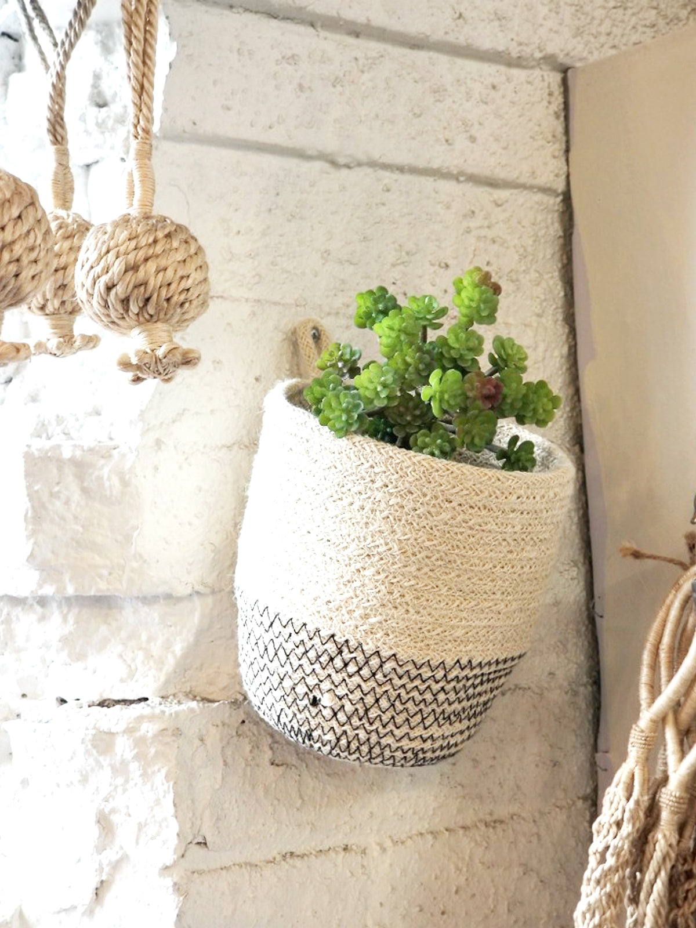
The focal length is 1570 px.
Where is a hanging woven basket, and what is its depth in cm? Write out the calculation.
Position in the image: (385, 587)
Opposite edges: (357, 759), (408, 450)
Size in pixels = sqrt((408 - 357)^2 + (759 - 450)^2) = 313 px
True size ≈ 18.3 cm
Depth = focal length * true size / size in pixels = 1570 * 18.3 / 313 = 91.8 cm
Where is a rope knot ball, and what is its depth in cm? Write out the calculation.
Position in the image: (144, 290)
Opposite edges: (125, 213), (168, 379)
Size in pixels = sqrt((168 - 125)^2 + (379 - 213)^2) = 171 px
True size ≈ 9.0 cm
Depth = focal length * true size / size in pixels = 1570 * 9.0 / 171 = 82.6 cm
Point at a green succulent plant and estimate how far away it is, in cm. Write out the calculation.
Position in the image: (432, 377)
Opposite edges: (318, 362), (559, 397)
Size in pixels = sqrt((559 - 318)^2 + (397 - 362)^2) = 244 px
True size ≈ 14.1 cm
Depth = focal length * true size / size in pixels = 1570 * 14.1 / 244 = 90.7 cm
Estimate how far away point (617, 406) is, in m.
1.116
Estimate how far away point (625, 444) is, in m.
1.111
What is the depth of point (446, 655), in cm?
92.2
